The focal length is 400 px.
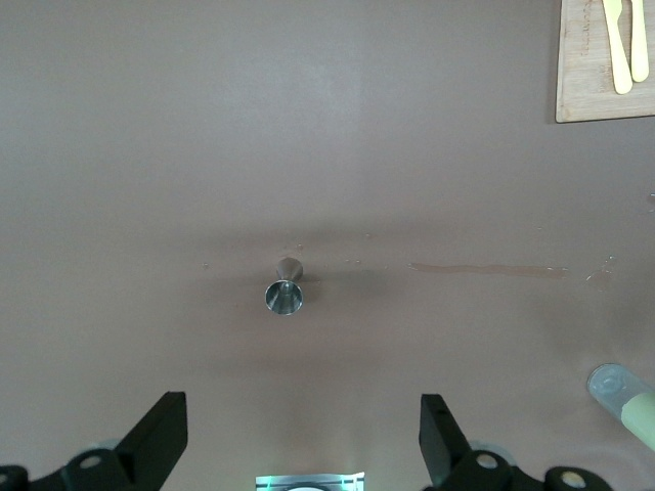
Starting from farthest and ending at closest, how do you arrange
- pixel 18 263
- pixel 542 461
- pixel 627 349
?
pixel 542 461 > pixel 627 349 > pixel 18 263

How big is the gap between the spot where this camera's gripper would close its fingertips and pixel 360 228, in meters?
0.452

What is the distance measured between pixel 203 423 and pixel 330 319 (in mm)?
293

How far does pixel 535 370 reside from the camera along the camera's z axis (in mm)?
675

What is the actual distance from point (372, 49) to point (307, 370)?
50.0 cm

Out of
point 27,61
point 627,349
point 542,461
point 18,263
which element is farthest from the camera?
point 542,461

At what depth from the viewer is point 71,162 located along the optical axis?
0.563 meters

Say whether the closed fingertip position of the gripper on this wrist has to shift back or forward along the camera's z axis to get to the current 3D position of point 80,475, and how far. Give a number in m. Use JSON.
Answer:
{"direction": "back", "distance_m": 0.066}

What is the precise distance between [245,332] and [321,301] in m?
0.135

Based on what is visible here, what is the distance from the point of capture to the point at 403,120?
22.19 inches

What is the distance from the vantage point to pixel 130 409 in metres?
0.669

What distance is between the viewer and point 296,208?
0.591m

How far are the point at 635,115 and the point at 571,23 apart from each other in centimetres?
16.2

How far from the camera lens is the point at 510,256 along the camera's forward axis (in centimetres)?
62.1

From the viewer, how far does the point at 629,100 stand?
1.801 feet

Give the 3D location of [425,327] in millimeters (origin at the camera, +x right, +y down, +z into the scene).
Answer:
(154, 128, 648)

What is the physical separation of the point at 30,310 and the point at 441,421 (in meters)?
0.707

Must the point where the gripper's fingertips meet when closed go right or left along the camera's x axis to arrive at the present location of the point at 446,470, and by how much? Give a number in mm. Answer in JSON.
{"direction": "right", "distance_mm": 44}

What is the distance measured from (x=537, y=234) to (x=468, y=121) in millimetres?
209

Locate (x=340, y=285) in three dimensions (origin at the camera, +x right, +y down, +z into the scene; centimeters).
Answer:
(1.4, 5.7, 62.5)

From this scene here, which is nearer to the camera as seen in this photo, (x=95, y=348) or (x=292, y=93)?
(x=292, y=93)

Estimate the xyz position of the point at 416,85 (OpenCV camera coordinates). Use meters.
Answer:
(0.119, -0.230, 0.552)

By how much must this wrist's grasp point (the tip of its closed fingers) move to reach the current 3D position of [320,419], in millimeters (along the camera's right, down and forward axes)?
(-8, 234, 522)

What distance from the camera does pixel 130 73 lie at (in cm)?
53.6

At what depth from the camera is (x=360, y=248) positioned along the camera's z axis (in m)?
0.610

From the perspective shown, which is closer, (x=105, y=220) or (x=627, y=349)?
(x=105, y=220)

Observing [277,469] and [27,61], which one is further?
[277,469]
